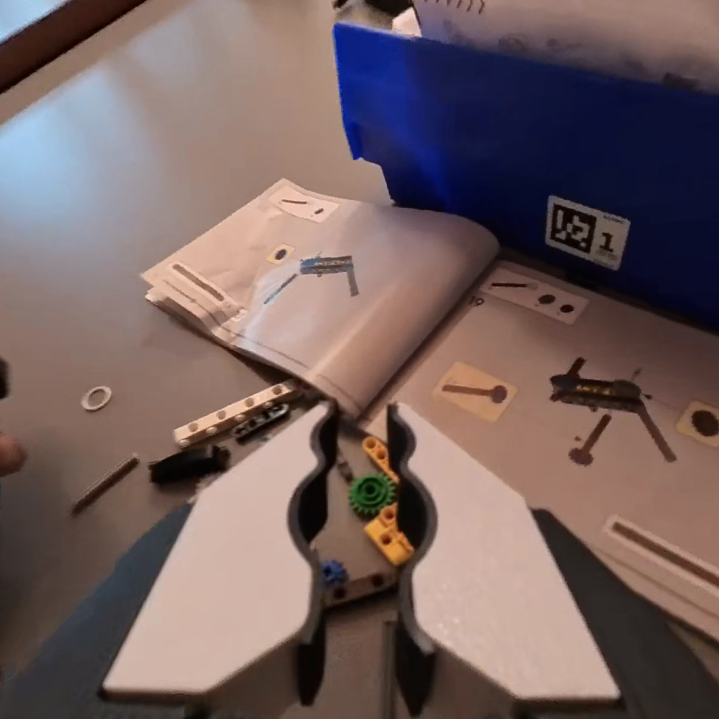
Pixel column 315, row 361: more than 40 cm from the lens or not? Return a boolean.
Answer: false
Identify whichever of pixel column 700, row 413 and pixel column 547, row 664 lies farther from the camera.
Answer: pixel column 700, row 413
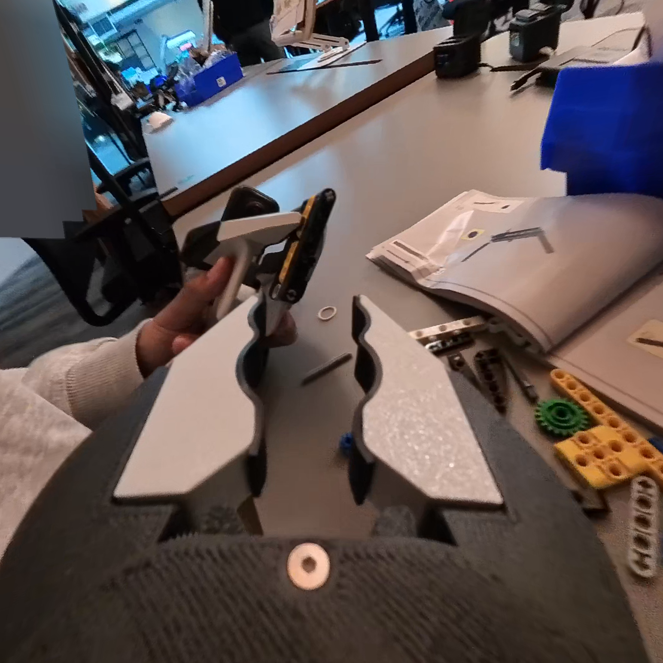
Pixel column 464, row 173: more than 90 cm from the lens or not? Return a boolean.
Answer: false
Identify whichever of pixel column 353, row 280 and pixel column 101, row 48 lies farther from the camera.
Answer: pixel column 101, row 48
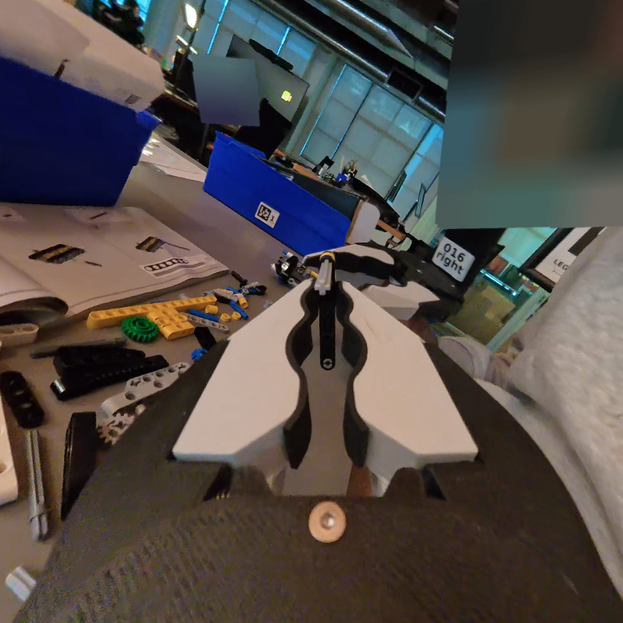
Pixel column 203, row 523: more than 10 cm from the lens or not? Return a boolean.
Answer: false
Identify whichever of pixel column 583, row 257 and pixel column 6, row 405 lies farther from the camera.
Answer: pixel column 583, row 257
